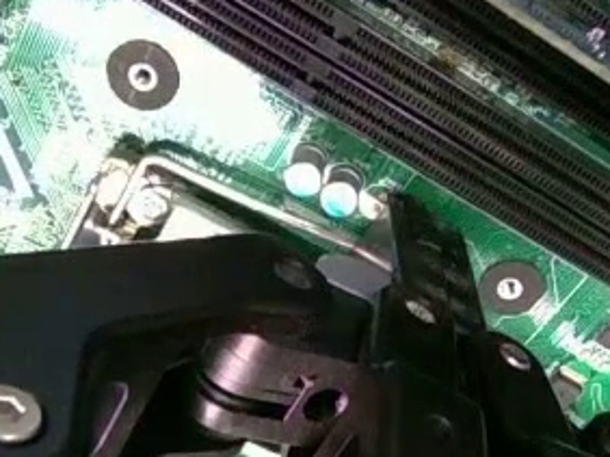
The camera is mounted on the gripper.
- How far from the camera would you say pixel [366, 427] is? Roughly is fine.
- Estimated at 4 inches.
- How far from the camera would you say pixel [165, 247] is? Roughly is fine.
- Estimated at 4 inches.
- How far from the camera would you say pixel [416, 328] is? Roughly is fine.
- Estimated at 5 inches.
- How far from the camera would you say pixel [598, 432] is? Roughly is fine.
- Estimated at 5 inches.
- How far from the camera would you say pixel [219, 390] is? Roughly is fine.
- Estimated at 4 inches.
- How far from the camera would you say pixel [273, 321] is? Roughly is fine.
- Estimated at 4 inches.
